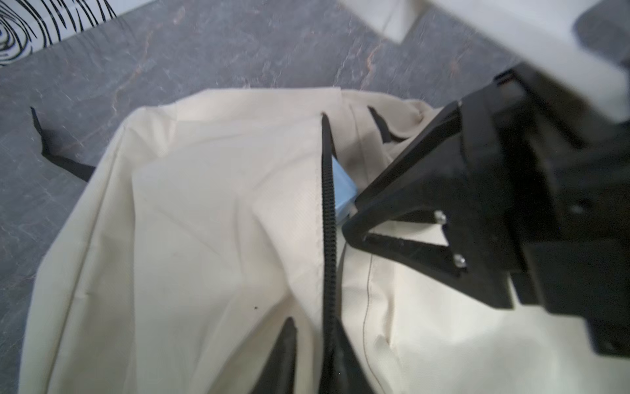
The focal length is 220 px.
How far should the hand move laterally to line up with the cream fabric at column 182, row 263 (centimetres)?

It comes to 8.6 cm left.

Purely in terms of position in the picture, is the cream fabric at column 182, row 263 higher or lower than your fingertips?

The cream fabric at column 182, row 263 is higher in the picture.

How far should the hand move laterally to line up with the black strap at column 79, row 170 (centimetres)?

It comes to 25.5 cm left.

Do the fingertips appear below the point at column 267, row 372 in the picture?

No.

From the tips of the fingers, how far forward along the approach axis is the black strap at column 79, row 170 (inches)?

Something like 6.5 in.

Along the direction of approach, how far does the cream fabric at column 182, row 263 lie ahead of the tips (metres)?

0.050 m along the approach axis.

